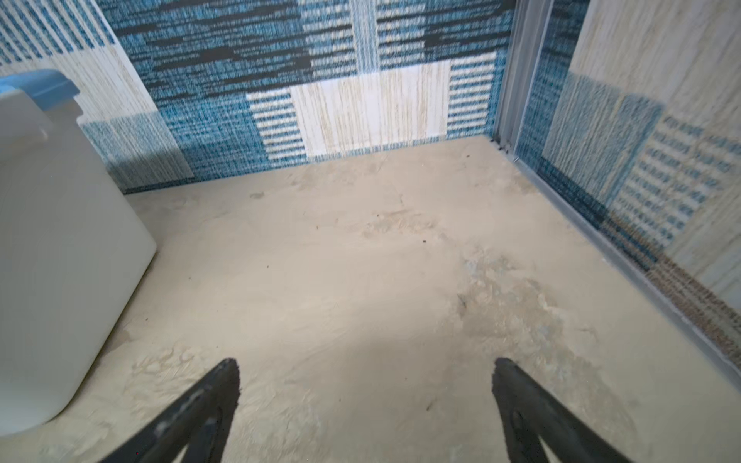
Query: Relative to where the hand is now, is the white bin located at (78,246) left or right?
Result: Left
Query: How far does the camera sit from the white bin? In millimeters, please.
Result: About 227 millimetres
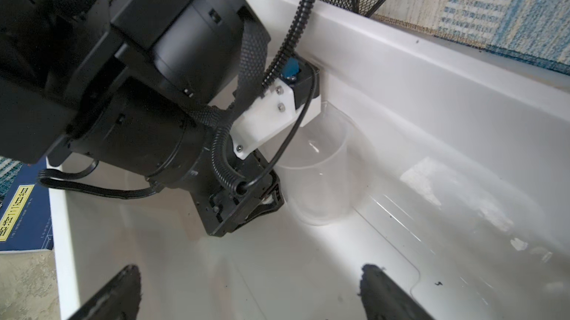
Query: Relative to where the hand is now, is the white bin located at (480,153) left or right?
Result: Right
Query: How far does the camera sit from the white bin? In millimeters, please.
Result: About 151 millimetres
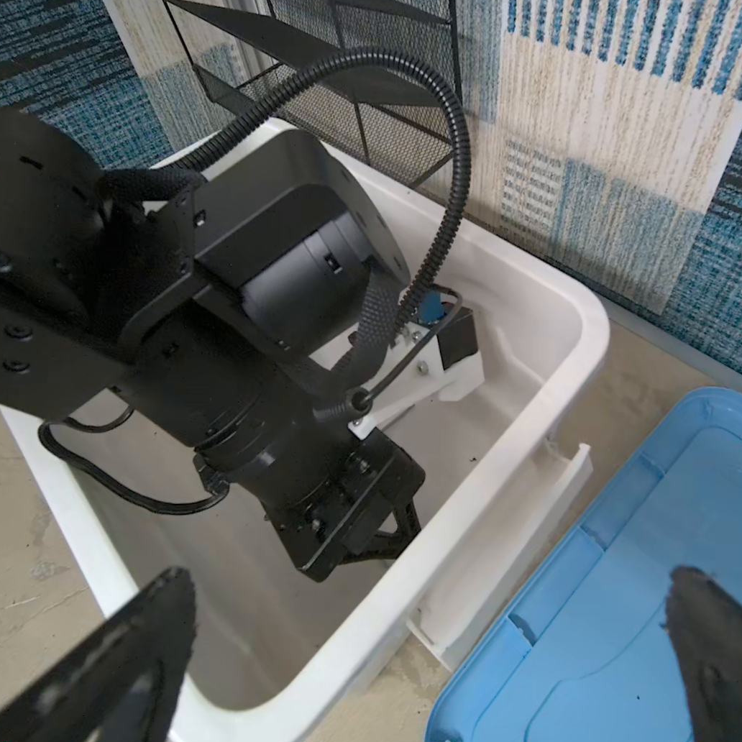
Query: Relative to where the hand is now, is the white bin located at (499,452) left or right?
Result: Right
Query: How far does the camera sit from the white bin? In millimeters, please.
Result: About 200 millimetres
